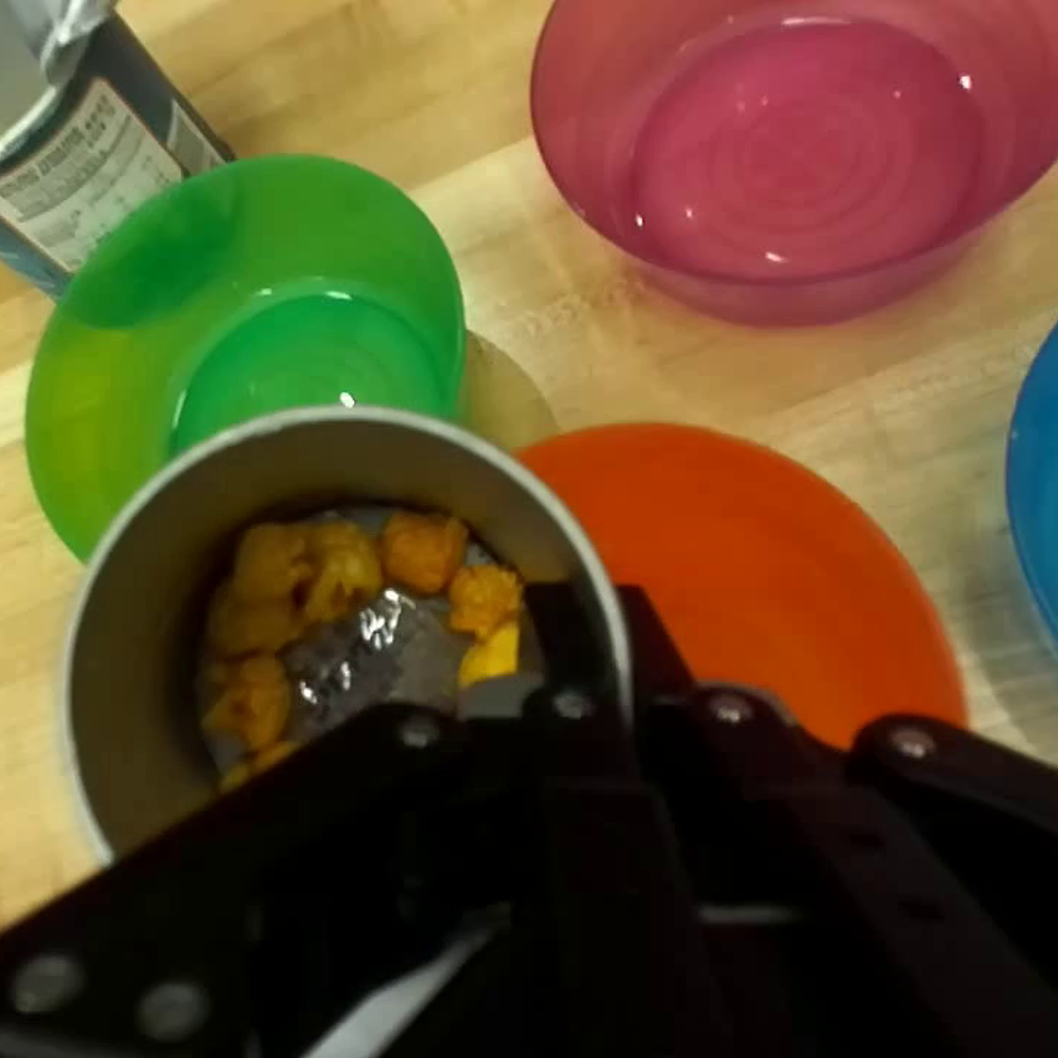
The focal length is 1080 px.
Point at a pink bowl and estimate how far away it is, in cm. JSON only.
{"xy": [786, 141], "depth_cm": 28.3}
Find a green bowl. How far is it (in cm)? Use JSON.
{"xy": [265, 299], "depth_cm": 32.0}
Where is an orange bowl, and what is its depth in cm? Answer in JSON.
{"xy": [637, 487], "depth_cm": 22.4}
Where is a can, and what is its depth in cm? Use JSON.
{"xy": [36, 152], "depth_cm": 26.4}
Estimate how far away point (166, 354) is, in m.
0.316
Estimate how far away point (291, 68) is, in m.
0.353
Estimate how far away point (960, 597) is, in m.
0.238
